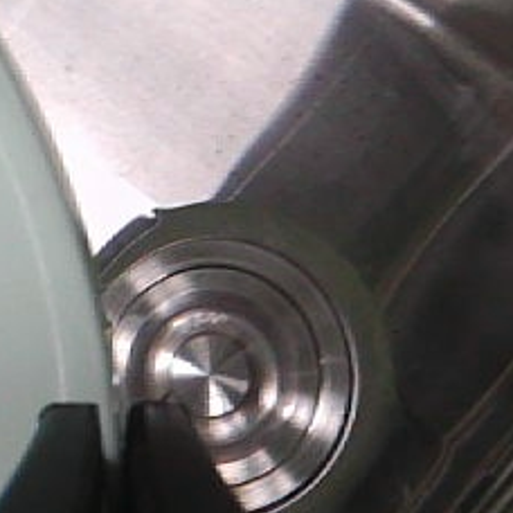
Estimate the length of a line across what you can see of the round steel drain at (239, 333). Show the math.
Physical span: about 12.9 cm
Opposite edges: (137, 236), (371, 460)
Apparent span = sqrt((371 - 137)^2 + (460 - 236)^2) = 324 px
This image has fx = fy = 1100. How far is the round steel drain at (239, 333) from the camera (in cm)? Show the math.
Distance from the camera = focal length * physical span / apparent span = 1100 * 12.9 / 324 = 43.8 cm
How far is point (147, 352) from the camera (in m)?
0.450
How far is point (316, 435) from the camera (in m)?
0.430
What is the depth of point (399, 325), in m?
0.429
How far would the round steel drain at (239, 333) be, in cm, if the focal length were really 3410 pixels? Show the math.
Distance from the camera = focal length * physical span / apparent span = 3410 * 12.9 / 324 = 135.8 cm
